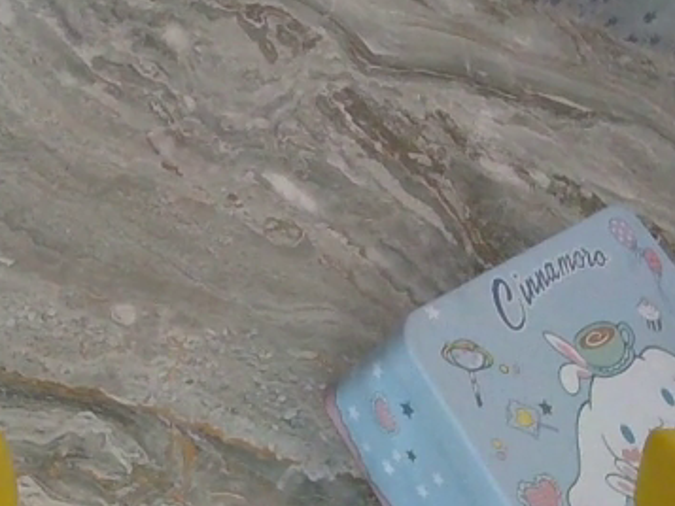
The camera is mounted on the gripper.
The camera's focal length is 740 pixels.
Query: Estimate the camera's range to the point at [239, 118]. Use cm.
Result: 39.4 centimeters.
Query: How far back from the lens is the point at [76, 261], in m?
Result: 0.311 meters.
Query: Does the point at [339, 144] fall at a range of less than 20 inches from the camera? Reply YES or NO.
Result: YES.
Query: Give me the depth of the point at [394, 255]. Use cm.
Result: 39.9 centimeters.
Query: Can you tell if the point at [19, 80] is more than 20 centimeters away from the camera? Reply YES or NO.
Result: YES.
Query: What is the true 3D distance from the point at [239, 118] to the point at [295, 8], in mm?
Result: 110 millimeters.
